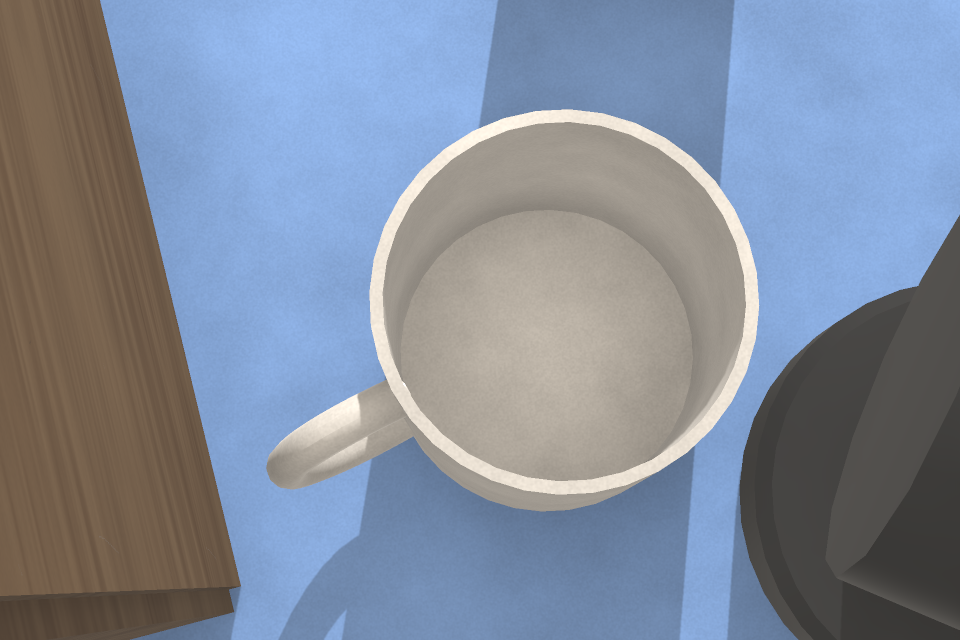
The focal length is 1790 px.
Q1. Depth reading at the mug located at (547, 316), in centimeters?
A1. 50.7

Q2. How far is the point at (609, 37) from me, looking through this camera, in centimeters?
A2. 52.3

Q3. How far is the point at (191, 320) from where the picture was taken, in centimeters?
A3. 51.0

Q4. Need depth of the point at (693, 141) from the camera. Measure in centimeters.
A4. 51.8

